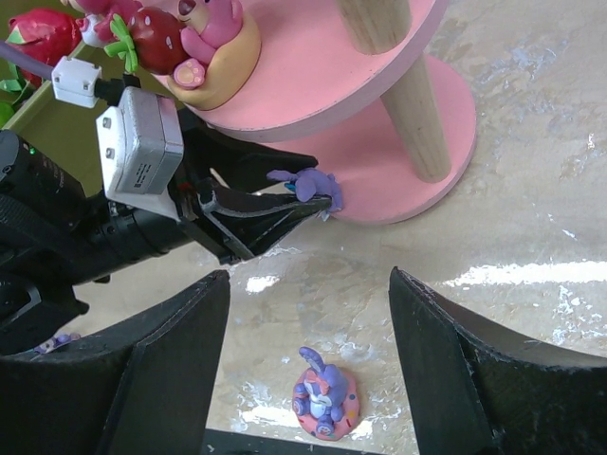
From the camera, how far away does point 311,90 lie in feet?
0.609

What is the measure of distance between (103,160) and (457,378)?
0.184 m

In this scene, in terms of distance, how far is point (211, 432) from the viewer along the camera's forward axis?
1.247 ft

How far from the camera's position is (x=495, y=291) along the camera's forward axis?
300mm

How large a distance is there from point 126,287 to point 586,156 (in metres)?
0.520

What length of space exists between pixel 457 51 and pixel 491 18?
0.044 m

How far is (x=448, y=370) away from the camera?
0.085 metres

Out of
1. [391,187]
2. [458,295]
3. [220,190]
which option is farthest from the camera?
[391,187]

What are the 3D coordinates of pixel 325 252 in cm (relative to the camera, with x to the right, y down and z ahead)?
(1.5, 1.9, 37.6)

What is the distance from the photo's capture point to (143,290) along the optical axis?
1.547 feet

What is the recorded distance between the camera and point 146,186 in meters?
0.195

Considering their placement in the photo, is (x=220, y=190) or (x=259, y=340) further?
(x=259, y=340)

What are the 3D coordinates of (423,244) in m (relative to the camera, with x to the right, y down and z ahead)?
(0.101, 0.010, 0.336)

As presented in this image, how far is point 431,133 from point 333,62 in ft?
0.309

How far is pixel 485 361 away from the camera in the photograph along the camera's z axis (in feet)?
0.220

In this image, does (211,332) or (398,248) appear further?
(398,248)

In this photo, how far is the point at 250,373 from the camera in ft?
1.235
